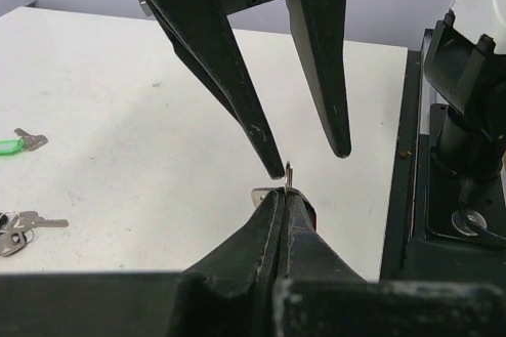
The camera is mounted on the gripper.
> If this photo were rotated 180 degrees, which would then sit nearer the top edge, the green tag at (1,148) or the small silver key at (29,219)?
the small silver key
> Which has less clearance from the photo's top edge, the green tag at (1,148) or the small silver key at (29,219)?
the green tag
